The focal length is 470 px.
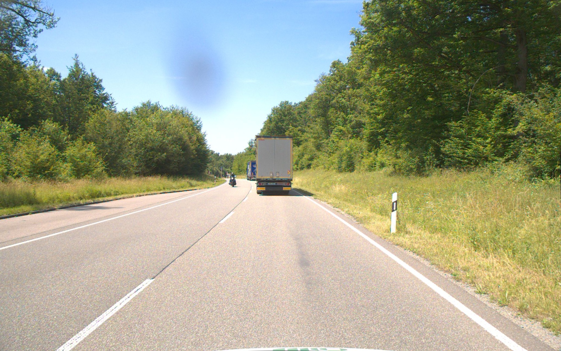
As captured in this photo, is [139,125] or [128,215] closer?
[128,215]

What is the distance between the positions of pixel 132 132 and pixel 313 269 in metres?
48.5

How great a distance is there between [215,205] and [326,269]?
50.8ft

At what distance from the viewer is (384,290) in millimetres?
6285

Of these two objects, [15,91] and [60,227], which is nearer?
[60,227]

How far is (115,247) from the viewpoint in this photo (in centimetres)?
969

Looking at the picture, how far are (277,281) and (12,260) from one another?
16.4 ft

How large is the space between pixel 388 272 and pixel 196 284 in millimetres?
2986

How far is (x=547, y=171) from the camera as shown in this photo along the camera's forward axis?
1636cm

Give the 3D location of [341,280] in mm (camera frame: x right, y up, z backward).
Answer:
(815, -1490, -6865)

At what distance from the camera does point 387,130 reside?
5410 cm

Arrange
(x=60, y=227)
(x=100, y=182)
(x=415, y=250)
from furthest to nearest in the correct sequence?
(x=100, y=182) → (x=60, y=227) → (x=415, y=250)

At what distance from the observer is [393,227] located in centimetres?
1238

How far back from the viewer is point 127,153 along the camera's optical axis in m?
47.1

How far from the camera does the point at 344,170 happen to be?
2316 inches

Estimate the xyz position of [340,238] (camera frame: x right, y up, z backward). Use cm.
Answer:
(132, -151, -1131)

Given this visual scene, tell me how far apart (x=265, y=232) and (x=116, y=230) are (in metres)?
4.07

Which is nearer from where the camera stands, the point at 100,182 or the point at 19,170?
the point at 19,170

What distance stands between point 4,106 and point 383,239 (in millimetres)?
47305

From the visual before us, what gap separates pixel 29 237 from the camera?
11.4 meters

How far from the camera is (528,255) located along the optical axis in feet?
28.7

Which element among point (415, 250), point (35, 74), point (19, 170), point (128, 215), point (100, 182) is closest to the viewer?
point (415, 250)

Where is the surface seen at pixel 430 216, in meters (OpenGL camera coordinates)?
(4.64, -1.33, -15.03)
